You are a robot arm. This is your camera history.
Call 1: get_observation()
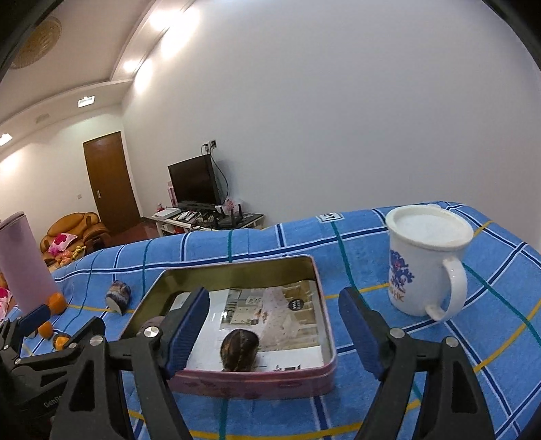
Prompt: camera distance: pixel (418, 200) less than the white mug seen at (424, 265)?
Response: No

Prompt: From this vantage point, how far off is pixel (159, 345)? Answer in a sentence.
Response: That's 6.2 centimeters.

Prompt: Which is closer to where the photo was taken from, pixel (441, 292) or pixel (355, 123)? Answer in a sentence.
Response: It looks like pixel (441, 292) is nearer.

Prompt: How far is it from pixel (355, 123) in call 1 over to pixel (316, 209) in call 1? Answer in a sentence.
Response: That's roughly 59.6 centimeters.

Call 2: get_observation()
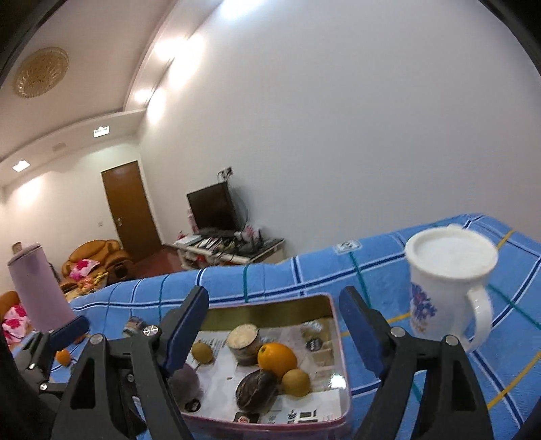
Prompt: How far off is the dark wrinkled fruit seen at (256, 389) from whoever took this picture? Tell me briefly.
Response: Close to 12.8 centimeters.

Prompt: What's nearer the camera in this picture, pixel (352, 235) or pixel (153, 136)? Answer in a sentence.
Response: It looks like pixel (352, 235) is nearer.

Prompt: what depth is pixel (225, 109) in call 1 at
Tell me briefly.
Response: Estimated at 149.2 centimeters.

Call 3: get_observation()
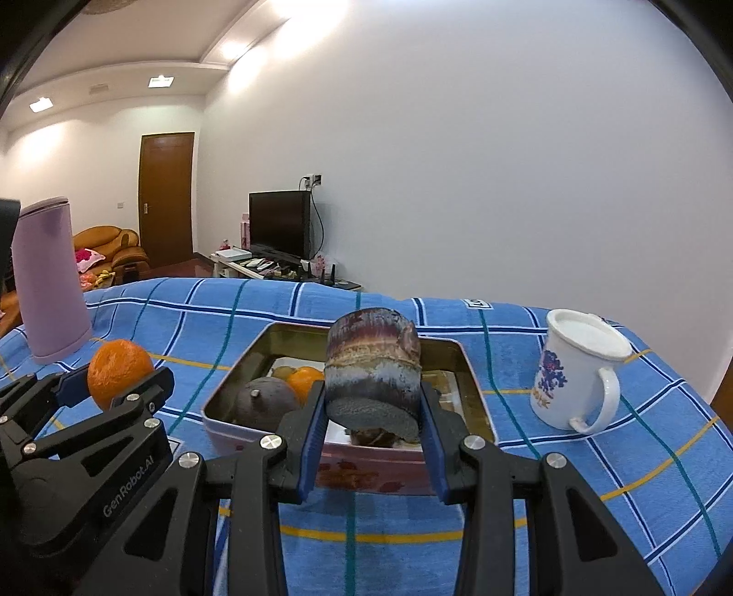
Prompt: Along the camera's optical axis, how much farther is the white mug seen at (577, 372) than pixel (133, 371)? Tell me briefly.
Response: 8.0 centimeters behind.

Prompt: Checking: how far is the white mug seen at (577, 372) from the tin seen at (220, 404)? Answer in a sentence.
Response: My estimate is 29.3 centimeters.

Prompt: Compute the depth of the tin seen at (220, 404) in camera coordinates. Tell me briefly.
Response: Close to 18.5 centimeters.

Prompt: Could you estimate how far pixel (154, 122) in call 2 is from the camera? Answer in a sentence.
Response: It's 264.4 centimeters away.

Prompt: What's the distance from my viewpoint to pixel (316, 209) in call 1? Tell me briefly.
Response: Roughly 132.1 centimeters.

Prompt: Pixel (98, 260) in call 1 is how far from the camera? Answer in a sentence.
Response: It's about 31.4 centimeters away.

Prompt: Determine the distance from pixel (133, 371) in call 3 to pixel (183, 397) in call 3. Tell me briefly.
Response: approx 13.5 centimeters

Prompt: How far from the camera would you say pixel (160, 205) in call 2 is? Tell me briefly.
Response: Depth: 349.1 centimeters.

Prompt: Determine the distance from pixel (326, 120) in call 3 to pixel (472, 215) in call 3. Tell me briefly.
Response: Best guess: 117.1 centimeters.

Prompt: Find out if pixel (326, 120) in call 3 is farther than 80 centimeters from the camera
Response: Yes

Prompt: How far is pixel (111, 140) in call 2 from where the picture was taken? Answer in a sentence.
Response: It's roughly 316.9 centimeters from the lens.

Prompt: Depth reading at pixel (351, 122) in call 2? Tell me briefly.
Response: About 94.6 centimeters.

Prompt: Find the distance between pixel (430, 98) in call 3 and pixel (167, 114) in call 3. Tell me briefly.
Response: About 417.8 centimeters apart.

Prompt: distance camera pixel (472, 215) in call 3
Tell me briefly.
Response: Roughly 112.2 centimeters.

